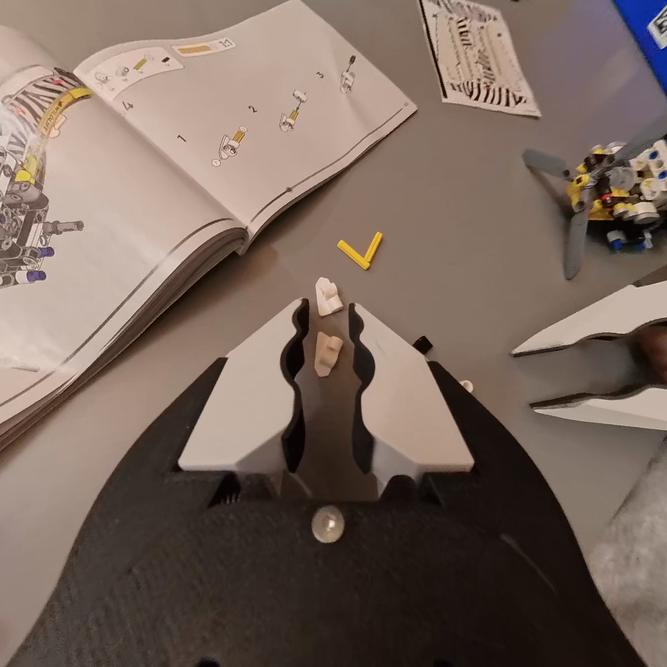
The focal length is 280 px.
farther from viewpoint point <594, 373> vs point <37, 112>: Point <594, 373>
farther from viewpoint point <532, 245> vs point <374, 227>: Point <532, 245>
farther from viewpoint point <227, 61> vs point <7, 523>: Point <227, 61>
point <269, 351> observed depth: 4 in
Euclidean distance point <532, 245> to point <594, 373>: 4 in
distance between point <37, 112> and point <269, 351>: 5 in
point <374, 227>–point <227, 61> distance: 6 in
